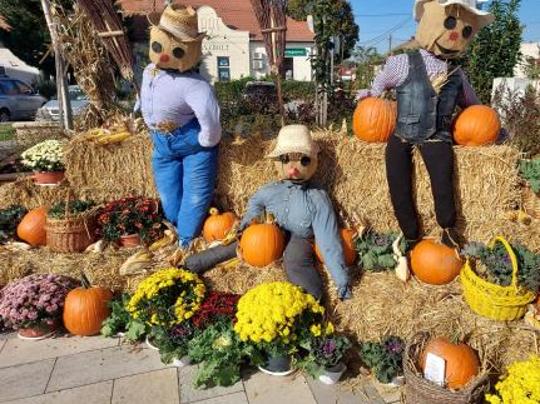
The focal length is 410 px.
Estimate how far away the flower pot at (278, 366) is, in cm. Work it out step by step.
Endpoints: (257, 367), (294, 367)
Actual size ≈ 24.4 cm
Size in pixels = 294 - 257 = 37 px
Distance from the camera = focal length · actual size / size in pixels = 410 · 24.4 / 37 = 270.4 cm
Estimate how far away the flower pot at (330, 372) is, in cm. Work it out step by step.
Endpoints: (317, 378), (345, 370)
Actual size ≈ 19.0 cm
Size in pixels = √((345 - 317)² + (378 - 370)²) = 29 px
Distance from the camera = focal length · actual size / size in pixels = 410 · 19.0 / 29 = 268.6 cm
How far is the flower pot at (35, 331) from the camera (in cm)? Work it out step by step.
Endpoints: (18, 336), (57, 326)
Actual size ≈ 31.1 cm
Size in pixels = √((57 - 18)² + (336 - 326)²) = 40 px
Distance from the camera = focal length · actual size / size in pixels = 410 · 31.1 / 40 = 318.8 cm
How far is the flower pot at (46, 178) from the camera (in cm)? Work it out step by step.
Endpoints: (33, 178), (64, 177)
Actual size ≈ 32.5 cm
Size in pixels = √((64 - 33)² + (178 - 177)²) = 31 px
Distance from the camera = focal length · actual size / size in pixels = 410 · 32.5 / 31 = 429.8 cm
